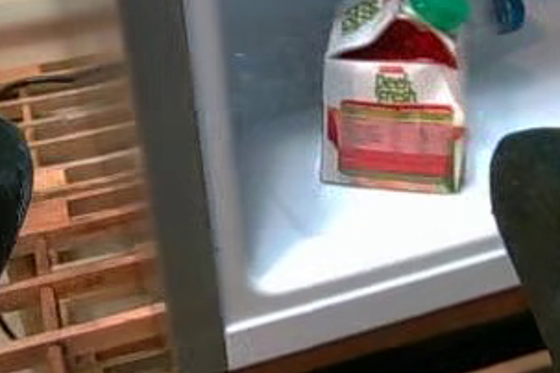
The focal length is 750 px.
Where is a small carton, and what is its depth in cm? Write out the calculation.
Pixel: (392, 91)
Opposite edges: (324, 76), (462, 79)
Span in pixels = √((462 − 324)² + (79 − 76)²) = 138 px
Real span ≈ 6.4 cm
Depth = focal length × real span / span in pixels = 750 × 6.4 / 138 = 34.8 cm
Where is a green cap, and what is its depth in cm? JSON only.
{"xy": [438, 2], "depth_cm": 36.1}
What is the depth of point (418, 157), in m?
0.37
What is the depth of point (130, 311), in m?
0.38
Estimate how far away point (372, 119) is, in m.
0.37
